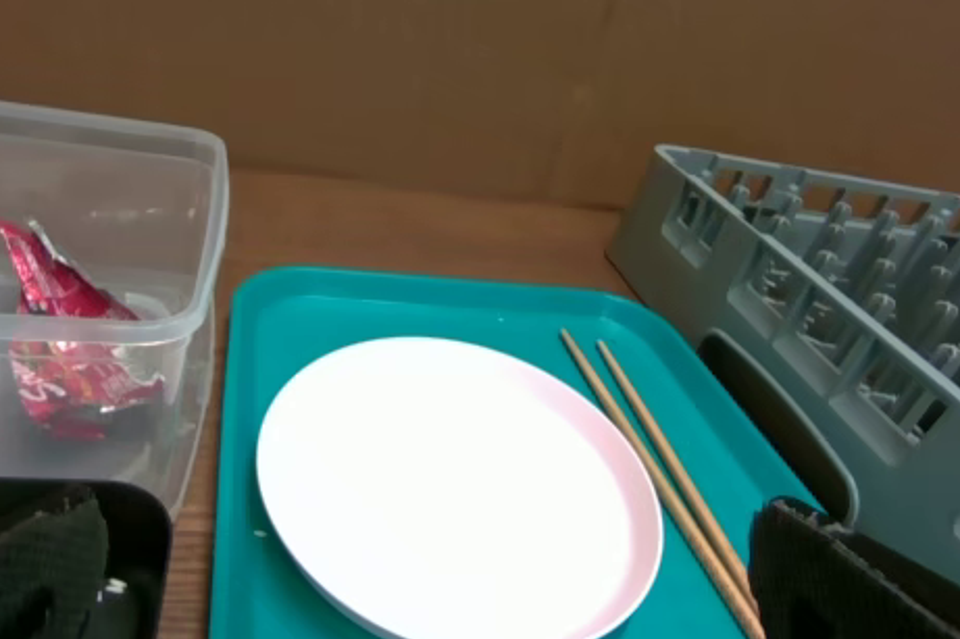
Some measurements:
distance left right from fingers to the red sauce packet? No need to be exact. left: 114 millimeters
How far forward must the end effector still travel before its fingertips draw even with the red sauce packet? No need to be exact. 115 millimeters
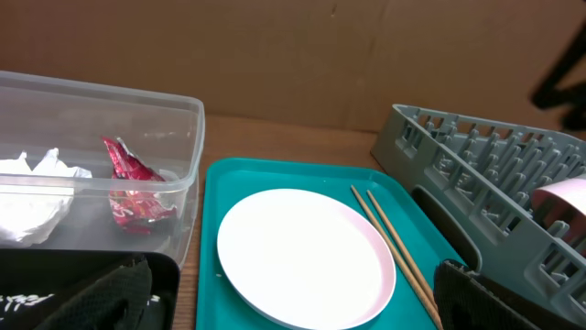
distance left right from fingers to the paper @ 33,205? No need to be exact. left: 201 millimeters
How far forward must the end effector still travel before its fingertips draw even with the teal tray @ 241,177? No need to be exact. 302 millimeters
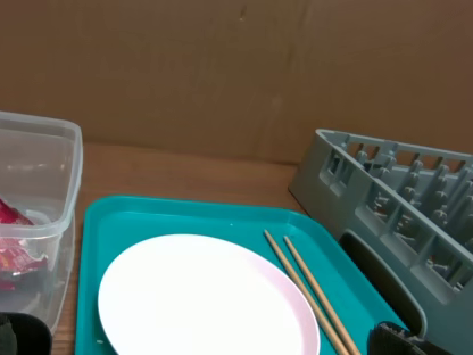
distance left right from fingers to the teal tray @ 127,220? No need to be exact. left: 75 millimeters
How far forward must the end effector still travel before its fingertips draw even with the teal tray? No need to be exact. 302 millimeters
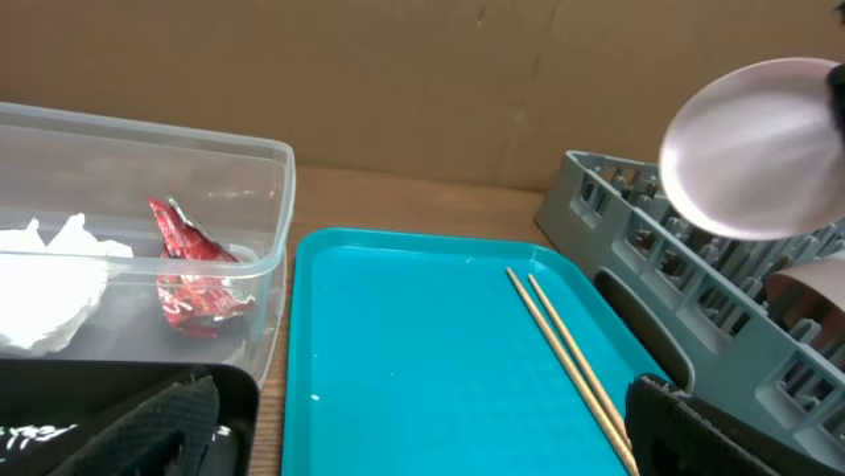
distance left right from fingers to the teal tray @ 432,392? No need to be exact. right: 7 millimeters
How far forward must the end effector still travel before its fingertips draw even with the teal tray? No need to be exact. 157 millimeters
